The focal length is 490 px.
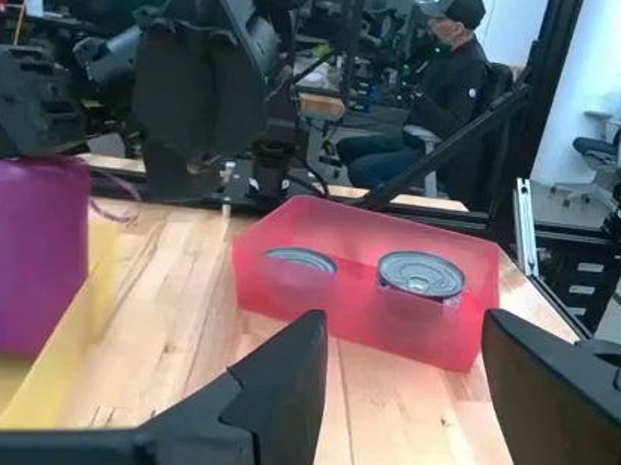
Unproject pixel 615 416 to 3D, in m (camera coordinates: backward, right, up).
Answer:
(-0.056, 0.038, -0.023)

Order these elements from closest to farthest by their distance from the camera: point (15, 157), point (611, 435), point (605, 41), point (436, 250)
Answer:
point (611, 435)
point (15, 157)
point (436, 250)
point (605, 41)

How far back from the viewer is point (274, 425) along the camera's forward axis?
65 millimetres

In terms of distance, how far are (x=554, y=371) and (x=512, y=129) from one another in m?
0.677

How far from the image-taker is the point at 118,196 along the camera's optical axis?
0.712 m

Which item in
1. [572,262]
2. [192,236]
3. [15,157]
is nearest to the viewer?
[15,157]

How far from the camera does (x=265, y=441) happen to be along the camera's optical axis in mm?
61

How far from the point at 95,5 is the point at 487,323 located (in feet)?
14.167

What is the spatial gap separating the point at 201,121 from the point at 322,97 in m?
1.734

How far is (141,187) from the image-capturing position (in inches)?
28.76

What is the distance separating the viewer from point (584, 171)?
11.879ft

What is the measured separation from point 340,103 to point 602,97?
8.711 ft

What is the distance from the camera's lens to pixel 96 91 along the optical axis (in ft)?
1.013

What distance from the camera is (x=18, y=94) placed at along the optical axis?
0.262 m

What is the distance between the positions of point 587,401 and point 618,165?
164.81 inches

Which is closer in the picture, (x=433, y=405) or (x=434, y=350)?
(x=433, y=405)

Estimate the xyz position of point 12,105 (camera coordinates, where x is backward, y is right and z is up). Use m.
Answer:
(-0.265, -0.150, 0.064)

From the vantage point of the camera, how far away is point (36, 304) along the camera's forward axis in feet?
1.140

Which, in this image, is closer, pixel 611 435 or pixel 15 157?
pixel 611 435

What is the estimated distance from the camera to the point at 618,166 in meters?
3.491

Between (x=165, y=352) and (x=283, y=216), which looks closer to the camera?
(x=165, y=352)

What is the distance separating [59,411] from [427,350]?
11.37 inches

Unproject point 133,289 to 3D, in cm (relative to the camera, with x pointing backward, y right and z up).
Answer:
(-49.9, -17.2, -5.7)
